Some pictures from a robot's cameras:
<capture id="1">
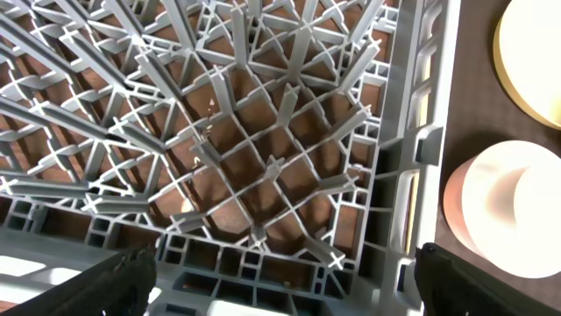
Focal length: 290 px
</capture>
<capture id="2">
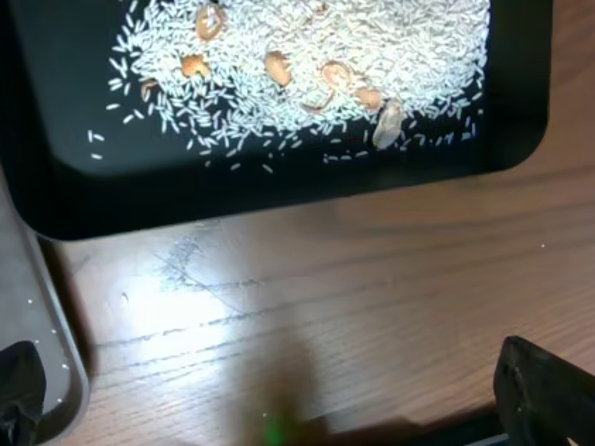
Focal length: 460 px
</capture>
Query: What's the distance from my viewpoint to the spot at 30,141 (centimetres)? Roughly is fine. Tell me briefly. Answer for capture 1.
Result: Depth: 26 cm.
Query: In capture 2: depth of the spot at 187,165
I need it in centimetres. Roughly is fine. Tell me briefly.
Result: 26 cm.
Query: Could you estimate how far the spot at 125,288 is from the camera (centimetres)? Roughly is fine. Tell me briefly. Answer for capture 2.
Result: Depth: 28 cm.
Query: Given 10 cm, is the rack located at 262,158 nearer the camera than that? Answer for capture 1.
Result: nope
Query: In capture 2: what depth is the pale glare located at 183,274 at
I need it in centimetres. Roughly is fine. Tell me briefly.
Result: The depth is 28 cm.
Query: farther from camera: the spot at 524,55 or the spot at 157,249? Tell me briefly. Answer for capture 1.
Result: My answer is the spot at 524,55.
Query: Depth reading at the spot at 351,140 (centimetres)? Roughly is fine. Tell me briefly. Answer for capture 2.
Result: It's about 27 cm away.
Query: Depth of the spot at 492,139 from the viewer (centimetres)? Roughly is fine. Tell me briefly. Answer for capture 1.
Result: 31 cm or so.
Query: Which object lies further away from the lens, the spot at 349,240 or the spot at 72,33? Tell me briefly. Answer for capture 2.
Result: My answer is the spot at 349,240.
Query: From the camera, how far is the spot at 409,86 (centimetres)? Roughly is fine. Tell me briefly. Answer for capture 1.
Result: Depth: 25 cm.
